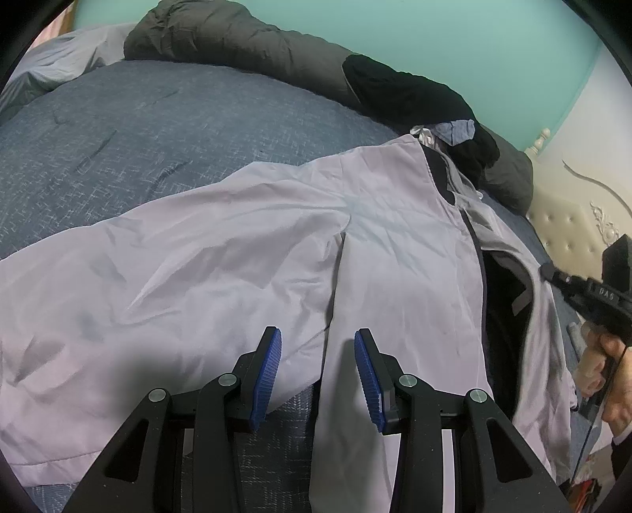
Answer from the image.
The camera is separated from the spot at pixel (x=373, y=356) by 9.2 cm.
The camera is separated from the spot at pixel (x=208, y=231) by 14.6 cm.
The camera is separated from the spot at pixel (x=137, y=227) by 13.1 cm.
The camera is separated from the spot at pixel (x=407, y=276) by 18.0 cm.
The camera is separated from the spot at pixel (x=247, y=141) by 28.1 cm.
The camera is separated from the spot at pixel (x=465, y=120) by 59.3 cm.
